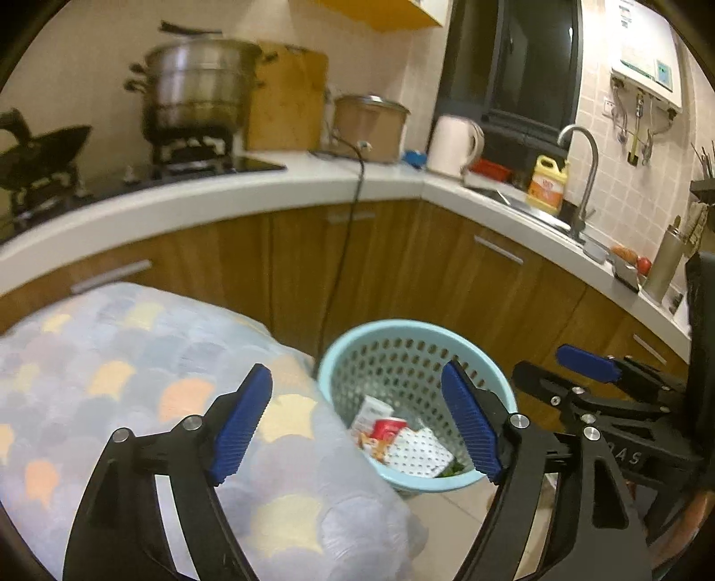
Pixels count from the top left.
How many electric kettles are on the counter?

There is one electric kettle on the counter.

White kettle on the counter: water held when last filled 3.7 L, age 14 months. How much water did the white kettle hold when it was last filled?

The white kettle held 3.7 L of water when it was last filled.

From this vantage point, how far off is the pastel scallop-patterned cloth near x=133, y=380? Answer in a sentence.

The pastel scallop-patterned cloth near x=133, y=380 sits 186 millimetres from the camera.

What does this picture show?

It shows a kitchen seen from a gripper's camera, with a light blue basket holding some wrappers, a surface covered in patterned cloth, and a white counter with pots, a kettle and a sink.

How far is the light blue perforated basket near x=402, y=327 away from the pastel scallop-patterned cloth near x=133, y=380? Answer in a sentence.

Going straight from the light blue perforated basket near x=402, y=327 to the pastel scallop-patterned cloth near x=133, y=380 covers 371 millimetres.

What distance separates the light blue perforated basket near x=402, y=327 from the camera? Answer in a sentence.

The light blue perforated basket near x=402, y=327 lies at roughly 426 millimetres from the camera.

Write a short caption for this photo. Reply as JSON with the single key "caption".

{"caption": "A gripper in a kitchen with wooden cabinets, facing a basket beside a patterned cloth"}

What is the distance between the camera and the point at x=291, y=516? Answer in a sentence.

Along the camera's viewing axis, the point at x=291, y=516 is 140 millimetres out.

